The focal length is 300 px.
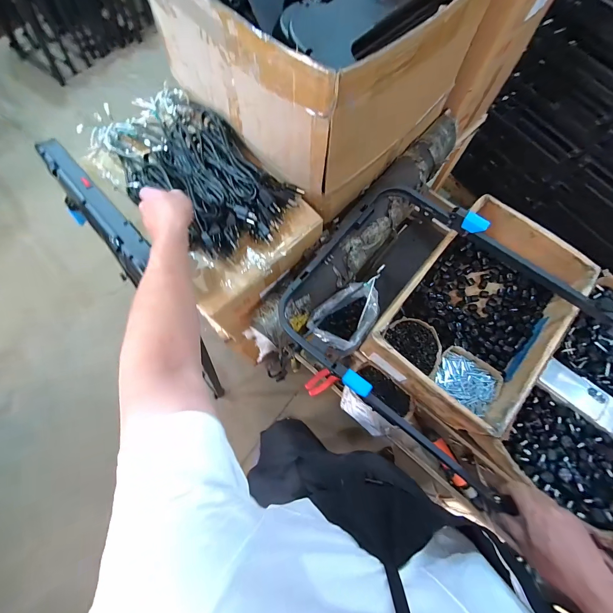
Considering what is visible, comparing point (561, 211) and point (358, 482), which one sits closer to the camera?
point (358, 482)

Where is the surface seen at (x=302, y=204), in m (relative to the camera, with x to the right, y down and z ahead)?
(-0.010, -0.243, 0.717)

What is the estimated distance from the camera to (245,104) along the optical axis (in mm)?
641

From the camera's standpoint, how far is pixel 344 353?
2.909 ft

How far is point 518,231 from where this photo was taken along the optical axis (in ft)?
2.710

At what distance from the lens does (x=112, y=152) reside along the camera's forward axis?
29.21 inches

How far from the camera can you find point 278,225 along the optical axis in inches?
26.83

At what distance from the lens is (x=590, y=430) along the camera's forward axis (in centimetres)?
74.1

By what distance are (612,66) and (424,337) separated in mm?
1378

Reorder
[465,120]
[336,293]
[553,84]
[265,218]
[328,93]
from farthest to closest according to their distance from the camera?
[553,84]
[465,120]
[336,293]
[265,218]
[328,93]

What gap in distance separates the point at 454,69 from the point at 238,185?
639 mm

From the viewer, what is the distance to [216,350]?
1.515 meters

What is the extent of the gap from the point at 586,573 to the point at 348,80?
2.517ft

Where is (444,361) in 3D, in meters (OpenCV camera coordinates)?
(0.360, 0.142, 0.784)

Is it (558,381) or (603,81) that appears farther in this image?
(603,81)

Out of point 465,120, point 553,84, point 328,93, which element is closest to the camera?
point 328,93

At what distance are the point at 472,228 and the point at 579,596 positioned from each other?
646 mm

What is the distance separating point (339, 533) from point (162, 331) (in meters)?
0.288

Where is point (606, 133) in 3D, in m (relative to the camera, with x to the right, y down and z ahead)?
(1.136, -0.656, 1.142)

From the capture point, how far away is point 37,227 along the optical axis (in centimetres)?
172.8

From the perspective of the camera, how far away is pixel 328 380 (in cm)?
81.7

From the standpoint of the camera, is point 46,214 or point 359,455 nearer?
point 359,455

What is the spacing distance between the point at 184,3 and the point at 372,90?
1.294 ft
